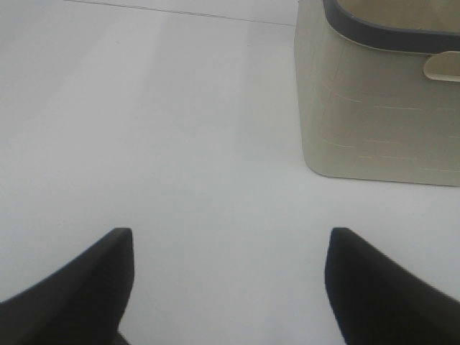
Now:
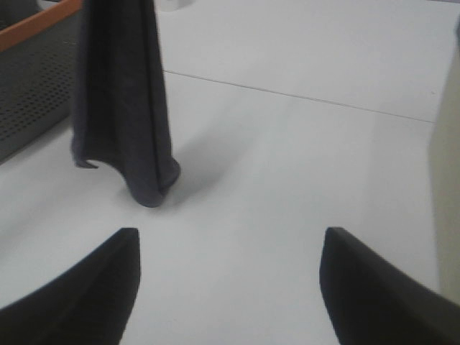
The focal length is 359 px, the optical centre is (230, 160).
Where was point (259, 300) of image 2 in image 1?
[157, 192]
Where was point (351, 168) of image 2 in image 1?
[233, 73]
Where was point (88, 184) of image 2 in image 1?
out of view
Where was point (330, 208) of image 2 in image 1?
[216, 108]
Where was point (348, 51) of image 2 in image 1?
out of view
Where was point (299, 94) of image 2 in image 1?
[178, 13]
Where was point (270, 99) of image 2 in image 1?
[149, 20]
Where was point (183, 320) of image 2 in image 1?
[82, 223]
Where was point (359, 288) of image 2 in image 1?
on the gripper
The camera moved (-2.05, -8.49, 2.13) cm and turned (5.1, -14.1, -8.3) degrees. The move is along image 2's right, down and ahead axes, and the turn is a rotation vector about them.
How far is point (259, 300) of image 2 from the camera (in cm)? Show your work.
In image 1: (157, 192)
Lens distortion: small
Without the rotation = (157, 192) rotated by (-5.1, 14.1, 8.3) degrees = (240, 219)
Parallax in y = 219 - 300 = -81 px
Pixels from centre = 219 - 160 = 59 px
Depth = (focal length * move down - pixels from centre * move ahead) / parallax = (359 * (-8.49) - 59 * 2.13) / (-81) = (-3047.91 - 125.67) / (-81) = -3173.58 / (-81) = 39.2 cm
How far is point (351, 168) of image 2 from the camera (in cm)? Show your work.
In image 1: (233, 73)
Lens distortion: small
Without the rotation = (233, 73) rotated by (-5.1, 14.1, 8.3) degrees = (333, 112)
Parallax in y = 112 - 168 = -56 px
Pixels from centre = 112 - 160 = -48 px
Depth = (focal length * move down - pixels from centre * move ahead) / parallax = (359 * (-8.49) - (-48) * 2.13) / (-56) = (-3047.91 - (-102.24)) / (-56) = -2945.67 / (-56) = 52.6 cm
